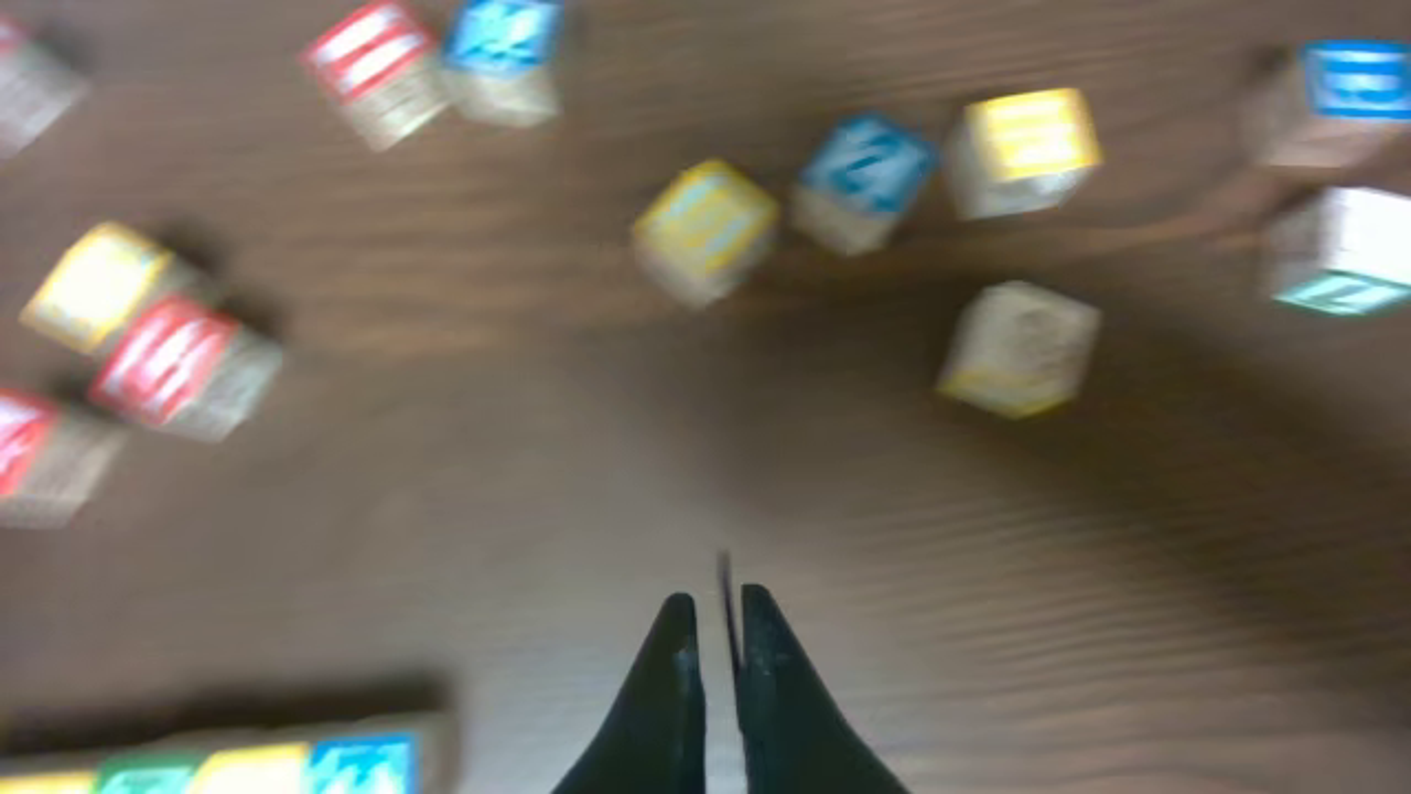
(1) The cube at (1026, 153): how wide (m)? Roughly is fine. Leave out the unit.
Solution: 0.04
(2) How far does the camera sit from the cube at (1026, 153) (m)? Roughly is fine. Leave out the unit.
Solution: 0.24
